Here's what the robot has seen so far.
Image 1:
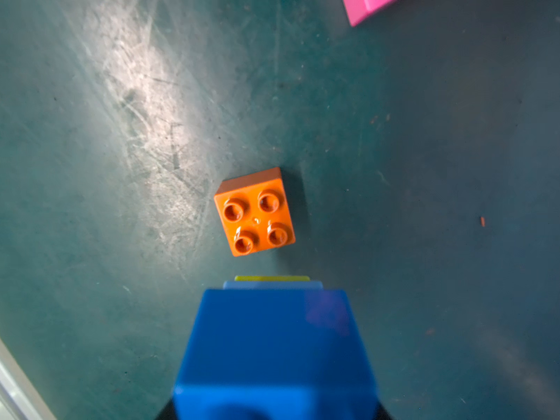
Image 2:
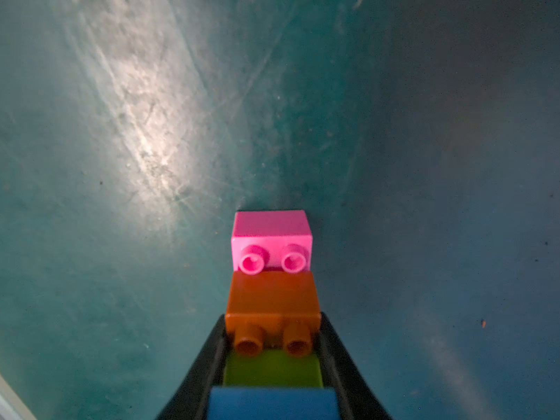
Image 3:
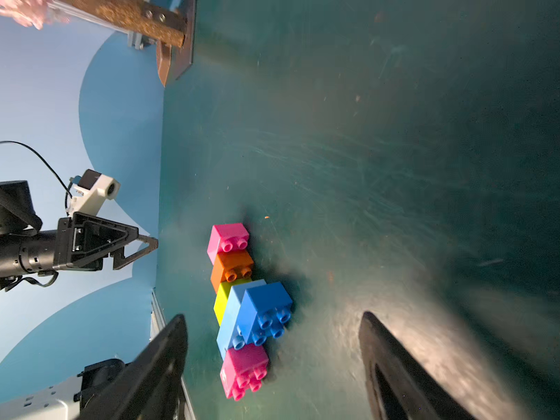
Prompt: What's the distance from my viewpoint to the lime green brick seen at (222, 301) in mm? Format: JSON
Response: {"estimate_mm": 200}

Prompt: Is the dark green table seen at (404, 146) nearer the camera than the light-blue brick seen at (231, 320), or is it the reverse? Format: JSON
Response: {"estimate": "dark green table"}

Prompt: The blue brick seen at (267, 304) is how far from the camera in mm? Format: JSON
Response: {"estimate_mm": 161}

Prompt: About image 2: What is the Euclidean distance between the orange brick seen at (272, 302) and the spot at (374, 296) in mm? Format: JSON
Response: {"estimate_mm": 82}

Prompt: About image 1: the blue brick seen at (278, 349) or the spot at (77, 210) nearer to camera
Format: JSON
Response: {"estimate": "blue brick seen at (278, 349)"}

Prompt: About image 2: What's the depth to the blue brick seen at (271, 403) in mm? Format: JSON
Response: {"estimate_mm": 58}

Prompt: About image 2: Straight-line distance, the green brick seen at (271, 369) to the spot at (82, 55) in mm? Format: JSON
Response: {"estimate_mm": 114}

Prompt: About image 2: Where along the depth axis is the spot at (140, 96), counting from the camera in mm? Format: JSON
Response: {"estimate_mm": 81}

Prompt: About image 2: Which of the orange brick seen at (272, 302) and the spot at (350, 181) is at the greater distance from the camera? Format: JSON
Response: {"estimate": "spot at (350, 181)"}

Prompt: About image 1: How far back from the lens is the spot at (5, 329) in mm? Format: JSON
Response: {"estimate_mm": 145}

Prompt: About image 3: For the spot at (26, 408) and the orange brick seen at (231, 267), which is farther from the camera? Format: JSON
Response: {"estimate": "spot at (26, 408)"}

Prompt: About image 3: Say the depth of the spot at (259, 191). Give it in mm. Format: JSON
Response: {"estimate_mm": 211}

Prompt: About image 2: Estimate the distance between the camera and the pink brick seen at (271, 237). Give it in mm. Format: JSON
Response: {"estimate_mm": 89}

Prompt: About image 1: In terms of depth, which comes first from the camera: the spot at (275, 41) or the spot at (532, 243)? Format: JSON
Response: {"estimate": "spot at (275, 41)"}

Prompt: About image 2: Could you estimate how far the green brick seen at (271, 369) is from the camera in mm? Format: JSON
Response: {"estimate_mm": 75}

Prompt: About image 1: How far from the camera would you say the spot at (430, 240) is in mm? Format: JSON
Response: {"estimate_mm": 141}

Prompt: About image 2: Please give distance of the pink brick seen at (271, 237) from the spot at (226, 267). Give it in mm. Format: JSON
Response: {"estimate_mm": 42}

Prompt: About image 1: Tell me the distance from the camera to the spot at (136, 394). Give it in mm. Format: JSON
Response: {"estimate_mm": 173}

